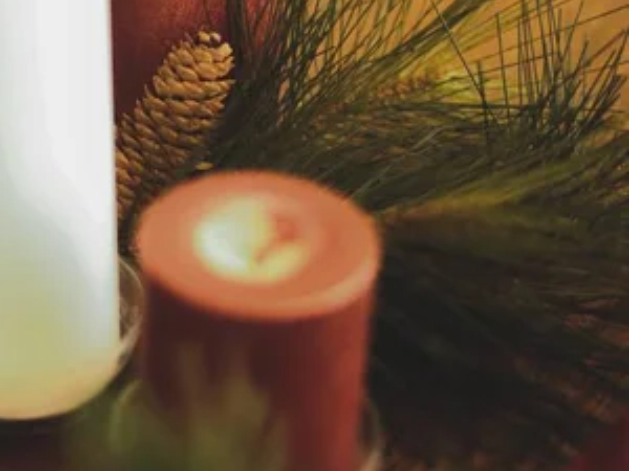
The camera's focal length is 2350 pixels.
the pine cone seen at 172,120 camera distance ... 34.3 inches
the white pillar candle seen at 9,120 camera distance ... 29.7 inches
Euclidean the pine cone seen at 172,120–the white pillar candle seen at 9,120 ... 5.0 inches
estimated depth of pixel 3,7 ... 28.9 inches
pixel 74,82 ↔ pixel 3,7 distance ... 1.6 inches
dist pixel 181,453 to pixel 32,28 ... 6.6 inches
foreground pick, pixel 181,453 vs pixel 32,28 ... pixel 181,453
pixel 74,82 distance from viewpoint ... 29.9 inches
